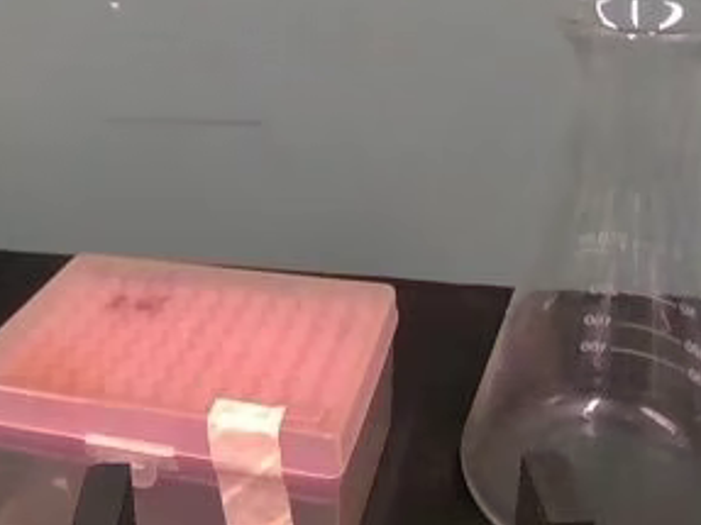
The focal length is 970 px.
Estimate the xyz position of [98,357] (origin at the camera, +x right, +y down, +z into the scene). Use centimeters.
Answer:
(-7.5, 2.8, 28.5)

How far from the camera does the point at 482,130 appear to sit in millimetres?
663

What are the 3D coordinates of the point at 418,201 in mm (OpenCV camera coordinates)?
(48, -45, 698)

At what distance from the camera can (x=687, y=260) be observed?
10.21 inches

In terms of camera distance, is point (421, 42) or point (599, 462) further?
point (421, 42)

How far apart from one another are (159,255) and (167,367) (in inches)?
19.32

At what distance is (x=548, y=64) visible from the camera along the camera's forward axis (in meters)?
0.63

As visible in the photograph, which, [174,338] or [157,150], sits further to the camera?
[157,150]

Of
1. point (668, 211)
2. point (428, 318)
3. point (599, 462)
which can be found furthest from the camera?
point (428, 318)

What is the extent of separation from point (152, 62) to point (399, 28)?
0.600 ft

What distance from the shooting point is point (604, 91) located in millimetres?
239

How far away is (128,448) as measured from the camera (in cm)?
26.1

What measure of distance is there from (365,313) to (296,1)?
392mm

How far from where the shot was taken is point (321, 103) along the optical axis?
67.5cm

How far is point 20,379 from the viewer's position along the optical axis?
0.893 feet

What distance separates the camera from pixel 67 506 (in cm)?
28.1

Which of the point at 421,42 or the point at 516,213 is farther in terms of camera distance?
the point at 516,213

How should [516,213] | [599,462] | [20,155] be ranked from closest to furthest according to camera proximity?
[599,462], [516,213], [20,155]

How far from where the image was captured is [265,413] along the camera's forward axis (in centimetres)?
25.6

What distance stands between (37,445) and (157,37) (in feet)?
1.50

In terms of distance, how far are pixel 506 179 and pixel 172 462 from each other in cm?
45.9

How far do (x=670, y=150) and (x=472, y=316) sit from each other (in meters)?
0.17

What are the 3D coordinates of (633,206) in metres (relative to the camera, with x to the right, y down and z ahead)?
(0.072, -0.015, 0.252)
